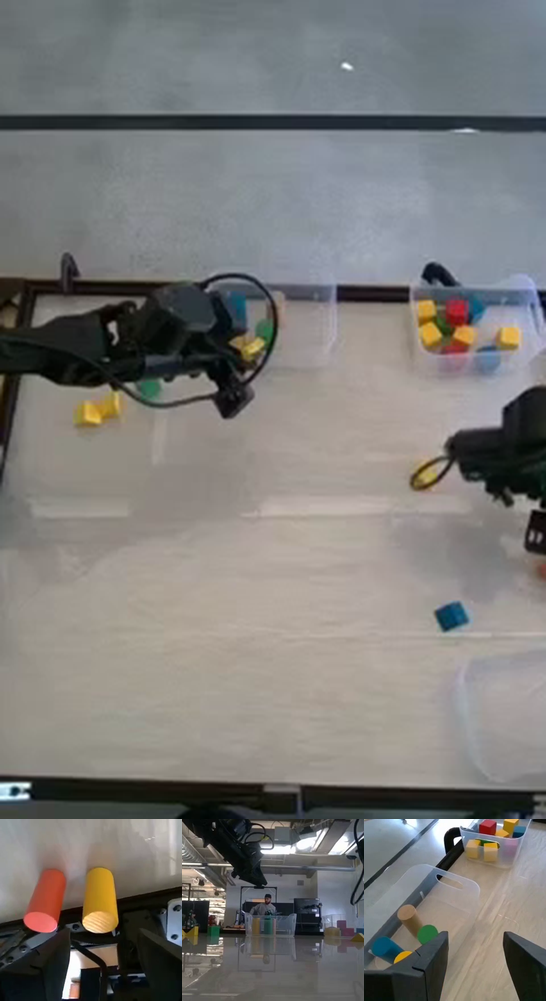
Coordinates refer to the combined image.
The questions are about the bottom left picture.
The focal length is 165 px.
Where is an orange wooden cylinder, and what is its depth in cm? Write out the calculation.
Position in the image: (46, 900)
Edges: (32, 897), (62, 904)
Apparent size = sqrt((62 - 32)**2 + (904 - 897)**2) = 31 px
Real size ~ 2.8 cm
Distance = focal length * real size / apparent size = 165 * 2.8 / 31 = 14.9 cm
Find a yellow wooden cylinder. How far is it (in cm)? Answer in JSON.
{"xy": [100, 898], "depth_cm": 13.7}
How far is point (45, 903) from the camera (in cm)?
14.1
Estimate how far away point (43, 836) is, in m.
0.15
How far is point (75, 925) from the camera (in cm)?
20.0
